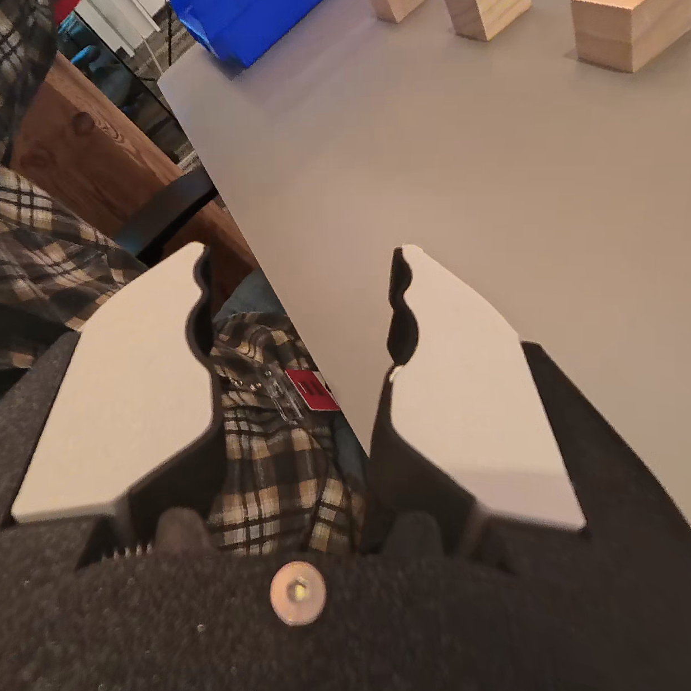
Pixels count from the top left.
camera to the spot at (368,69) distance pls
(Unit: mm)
371 mm
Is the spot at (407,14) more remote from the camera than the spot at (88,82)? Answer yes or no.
no
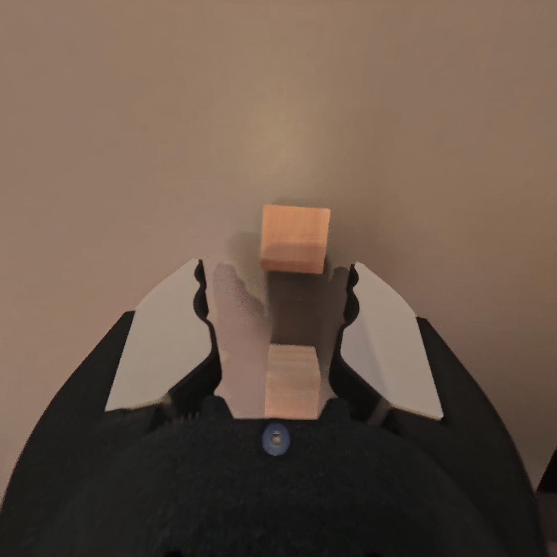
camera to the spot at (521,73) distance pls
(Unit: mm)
144 mm
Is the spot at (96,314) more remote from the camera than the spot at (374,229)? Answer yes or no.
yes
